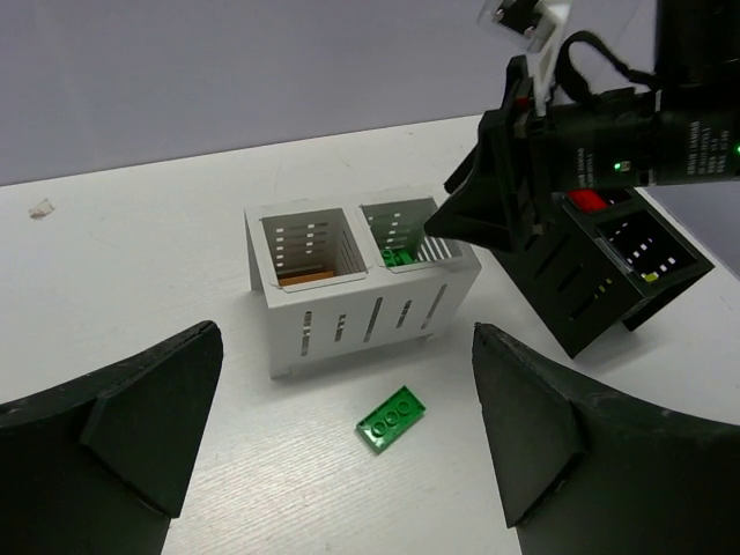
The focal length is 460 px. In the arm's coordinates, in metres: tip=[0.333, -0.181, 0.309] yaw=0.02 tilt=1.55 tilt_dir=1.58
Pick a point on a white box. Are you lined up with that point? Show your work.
White box: pixel (374, 305)
Spot straight below the gripper: (298, 516)
Error right in the picture ≈ 0.046 m
Error up in the picture ≈ 0.147 m
Picture right, in the arm's axes = (cos(yaw), sin(yaw)) = (cos(0.02), sin(0.02)) = (1.000, 0.020)
Picture up, in the arm's axes = (-sin(yaw), cos(yaw)) = (-0.020, 1.000)
Move = error right × picture right + error up × picture up = 0.046 × (1.000, 0.020) + 0.147 × (-0.020, 1.000) = (0.043, 0.148) m
Target = tip + move = (0.333, -0.181) + (0.043, 0.148) = (0.376, -0.033) m
Distance to move = √(0.043² + 0.148²) = 0.154 m
Lined up (within 0.02 m)? 0.154 ≥ 0.02, so no
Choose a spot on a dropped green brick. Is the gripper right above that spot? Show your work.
Dropped green brick: pixel (397, 415)
Spot straight below the gripper: (298, 516)
Error right in the picture ≈ 0.086 m
Error up in the picture ≈ 0.088 m
Picture right, in the arm's axes = (cos(yaw), sin(yaw)) = (cos(0.02), sin(0.02)) = (1.000, 0.020)
Picture up, in the arm's axes = (-sin(yaw), cos(yaw)) = (-0.020, 1.000)
Move = error right × picture right + error up × picture up = 0.086 × (1.000, 0.020) + 0.088 × (-0.020, 1.000) = (0.084, 0.090) m
Target = tip + move = (0.333, -0.181) + (0.084, 0.090) = (0.417, -0.091) m
Distance to move = √(0.084² + 0.090²) = 0.123 m
Lined up (within 0.02 m)? 0.123 ≥ 0.02, so no
